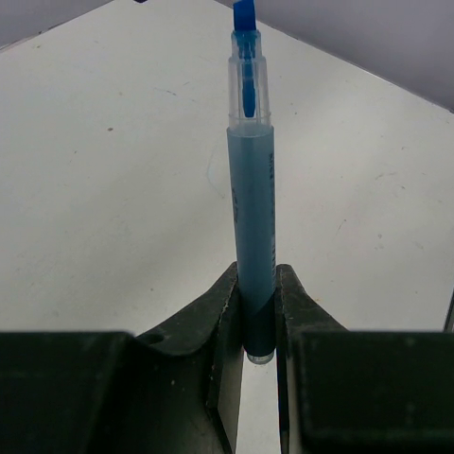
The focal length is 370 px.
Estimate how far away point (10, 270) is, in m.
0.364
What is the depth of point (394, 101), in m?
0.635
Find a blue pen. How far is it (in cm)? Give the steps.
Pixel: (250, 131)
Edges: (230, 183), (273, 180)
Size in the image = sqrt((273 - 230)^2 + (183 - 180)^2) = 43 px
Real size ≈ 1.0 cm
Distance = focal length * real size / size in the image = 370 * 1.0 / 43 = 8.6 cm
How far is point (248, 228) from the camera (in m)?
0.096
